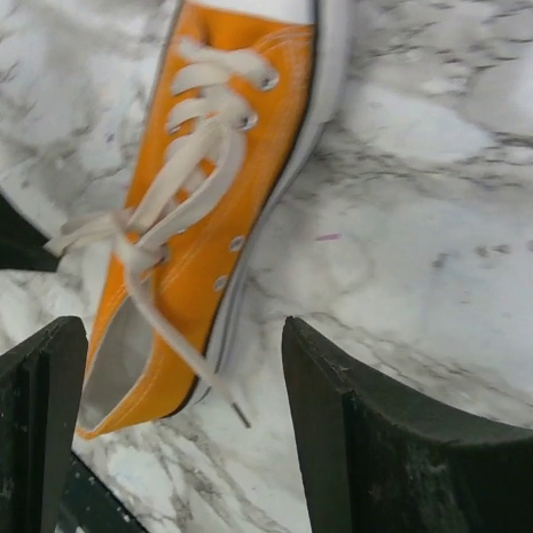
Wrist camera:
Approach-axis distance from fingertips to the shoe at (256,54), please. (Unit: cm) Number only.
10.4
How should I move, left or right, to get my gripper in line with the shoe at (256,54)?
right
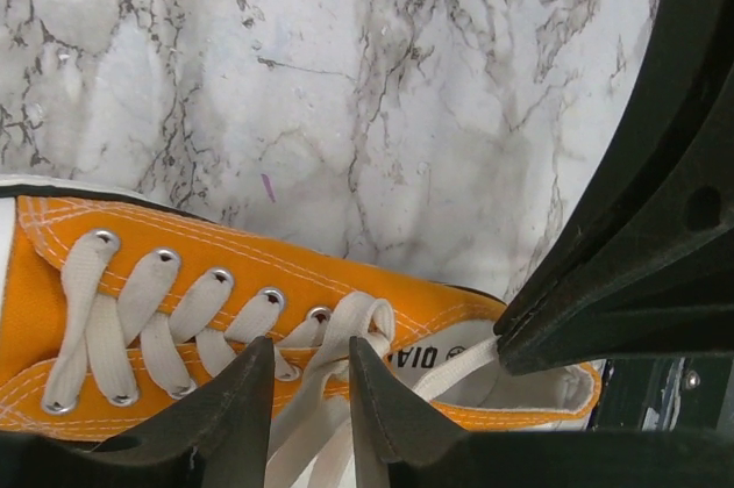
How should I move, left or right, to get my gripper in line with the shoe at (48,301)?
left
